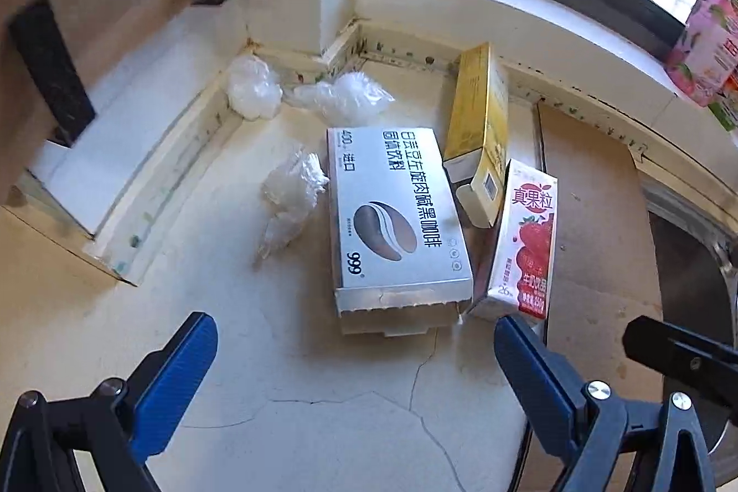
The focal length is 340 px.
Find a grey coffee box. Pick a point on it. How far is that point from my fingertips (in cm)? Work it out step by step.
Where the fingertips would meet: at (351, 310), depth ≈ 13.1 cm
Grey coffee box: at (397, 239), depth ≈ 22.8 cm
Ahead = object depth − fingertip depth = 22.8 − 13.1 = 9.7 cm
Right of the fingertips ≈ 3.1 cm
Down from the fingertips ≈ -2.2 cm
Straight-line distance = √(ahead² + right² + down²) = √(9.7² + 3.1² + (-2.2)²) = 10.4 cm
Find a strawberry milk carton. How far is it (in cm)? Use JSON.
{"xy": [514, 275], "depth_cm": 21.9}
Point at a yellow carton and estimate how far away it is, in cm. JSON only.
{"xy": [474, 159], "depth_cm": 23.2}
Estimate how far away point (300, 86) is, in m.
0.320
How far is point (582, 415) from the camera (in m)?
0.058
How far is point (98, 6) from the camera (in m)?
0.104
